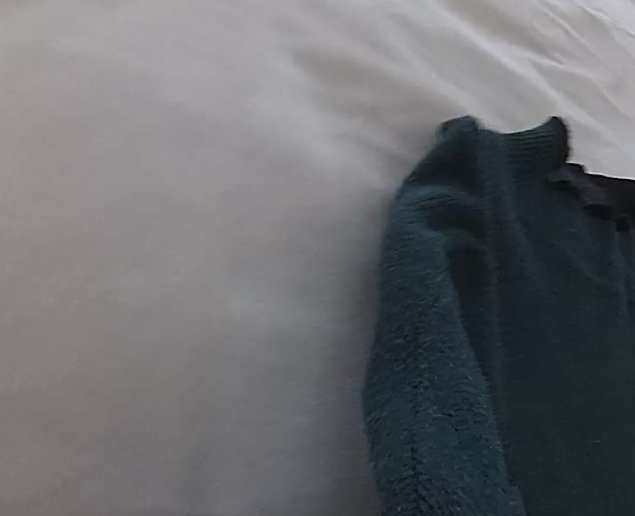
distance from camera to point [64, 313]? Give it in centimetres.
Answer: 15.9
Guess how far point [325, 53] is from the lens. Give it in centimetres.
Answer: 27.7
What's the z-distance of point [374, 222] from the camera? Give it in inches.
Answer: 9.6
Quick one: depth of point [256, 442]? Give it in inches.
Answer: 6.8
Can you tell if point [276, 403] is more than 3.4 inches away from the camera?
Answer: Yes
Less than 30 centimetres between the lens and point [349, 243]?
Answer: Yes
